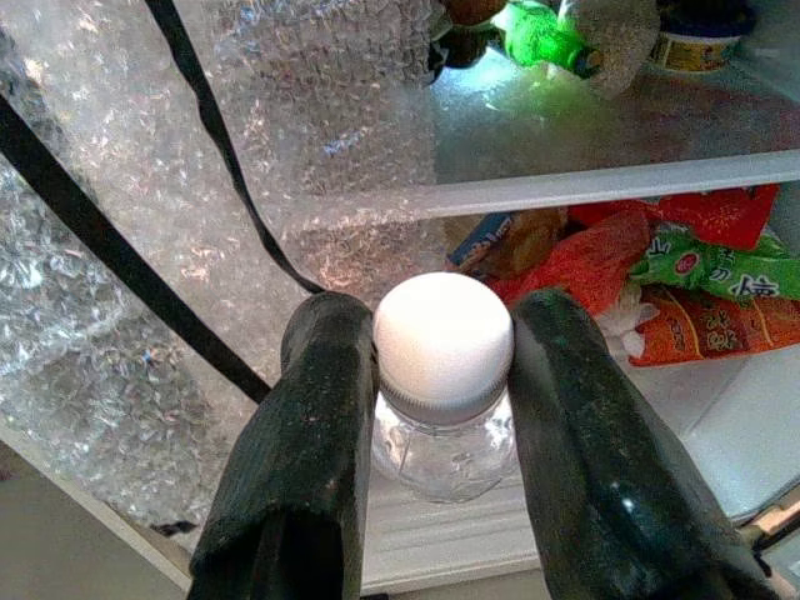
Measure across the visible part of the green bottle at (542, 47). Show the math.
Actual span: about 5.4 cm
Opposite edges: (528, 66), (563, 21)
Span in the image = sqrt((563 - 528)^2 + (66 - 21)^2) = 57 px
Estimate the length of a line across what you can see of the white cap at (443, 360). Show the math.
Actual span: about 2.8 cm
Opposite edges: (443, 273), (443, 424)
Span in the image = 424 - 273 = 151 px
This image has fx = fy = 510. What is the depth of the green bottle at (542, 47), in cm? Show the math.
Distance = focal length * actual span / span in the image = 510 * 5.4 / 57 = 48.3 cm
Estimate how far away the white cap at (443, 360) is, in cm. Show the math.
Distance = focal length * actual span / span in the image = 510 * 2.8 / 151 = 9.5 cm
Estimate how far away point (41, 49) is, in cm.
14.8
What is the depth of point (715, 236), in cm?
45.3
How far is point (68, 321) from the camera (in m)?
0.17
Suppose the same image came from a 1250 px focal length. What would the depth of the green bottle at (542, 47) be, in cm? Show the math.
Distance = focal length * actual span / span in the image = 1250 * 5.4 / 57 = 118.4 cm
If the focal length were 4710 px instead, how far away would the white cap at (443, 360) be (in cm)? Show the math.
Distance = focal length * actual span / span in the image = 4710 * 2.8 / 151 = 87.3 cm
